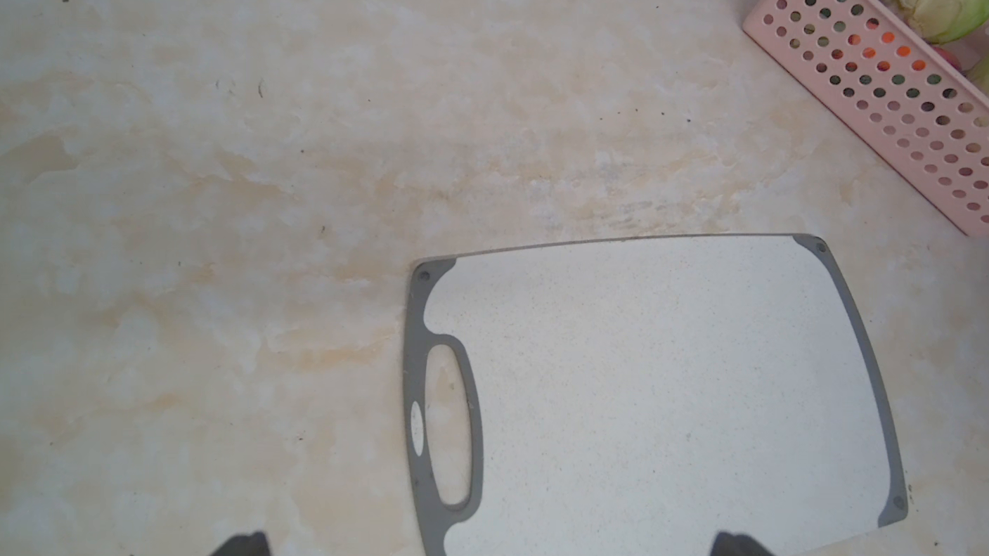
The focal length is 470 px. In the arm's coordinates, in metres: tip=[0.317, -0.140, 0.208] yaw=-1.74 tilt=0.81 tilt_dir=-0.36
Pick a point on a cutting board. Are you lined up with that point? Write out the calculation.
Cutting board: pixel (673, 380)
Where the gripper would land if lowered vertically: (405, 472)
Error right in the image: about 0.174 m
Error up in the image: about 0.051 m
Image right, in the arm's axes = (cos(yaw), sin(yaw)) = (cos(-1.74), sin(-1.74)) = (-0.168, -0.986)
Image up, in the arm's axes = (-sin(yaw), cos(yaw)) = (0.986, -0.168)
Move = error right * image right + error up * image up = 0.174 * (-0.168, -0.986) + 0.051 * (0.986, -0.168) = (0.021, -0.180) m
New position = tip + move = (0.317, -0.140) + (0.021, -0.180) = (0.338, -0.320) m
Distance to move = sqrt(0.021^2 + (-0.180)^2) = 0.181 m
Lined up (within 0.02 m)? 0.181 >= 0.02, so no
